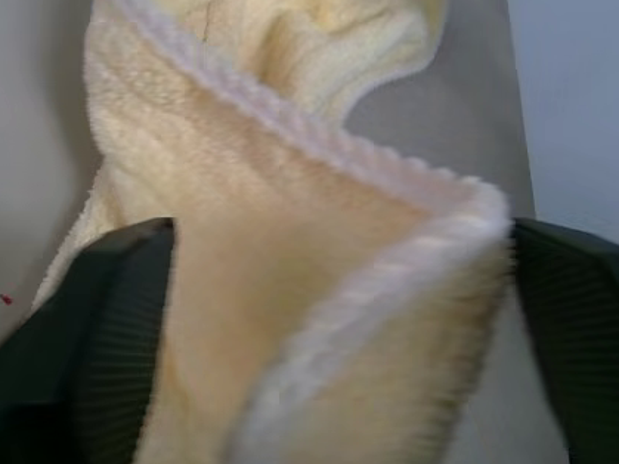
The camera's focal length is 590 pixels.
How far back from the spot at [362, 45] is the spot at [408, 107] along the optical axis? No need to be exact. about 2 in
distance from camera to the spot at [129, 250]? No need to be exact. about 3 in
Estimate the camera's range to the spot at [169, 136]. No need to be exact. about 5 in
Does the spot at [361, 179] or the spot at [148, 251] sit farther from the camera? the spot at [361, 179]
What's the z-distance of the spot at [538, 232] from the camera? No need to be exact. about 4 in
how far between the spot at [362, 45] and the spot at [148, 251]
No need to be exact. about 9 in
